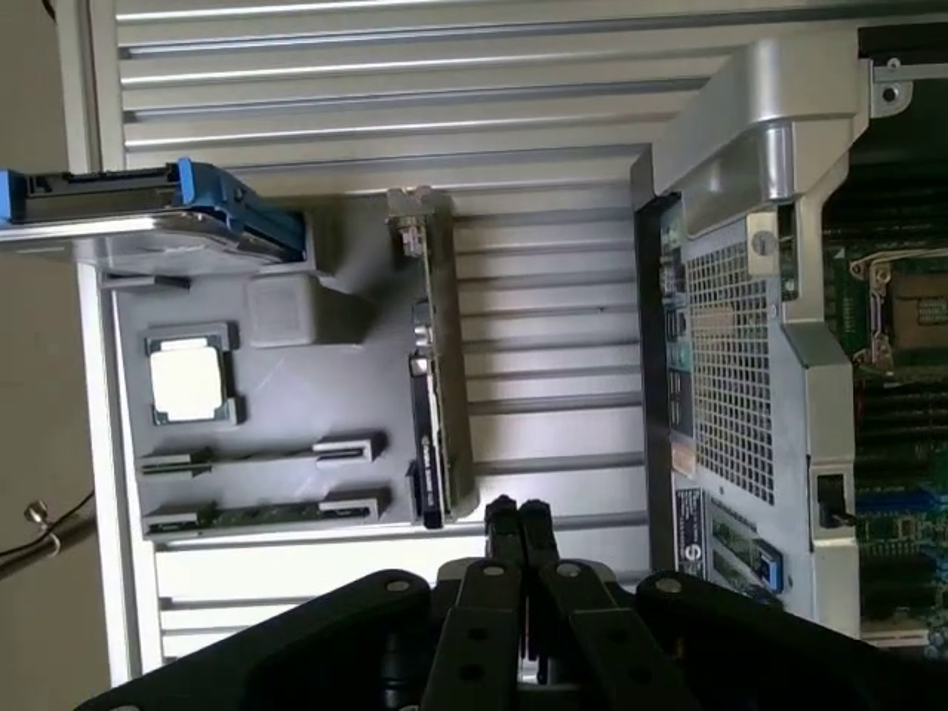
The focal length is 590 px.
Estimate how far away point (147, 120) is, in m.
0.374
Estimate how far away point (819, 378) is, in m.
0.207
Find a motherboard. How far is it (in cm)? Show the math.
Location: (886, 221)
Opposite edges: (885, 172), (885, 622)
Size in the image = 622 − 172 = 450 px
Real size ≈ 27.7 cm
Depth = focal length × real size ÷ size in the image = 590 × 27.7 ÷ 450 = 36.3 cm
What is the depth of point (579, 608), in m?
0.095
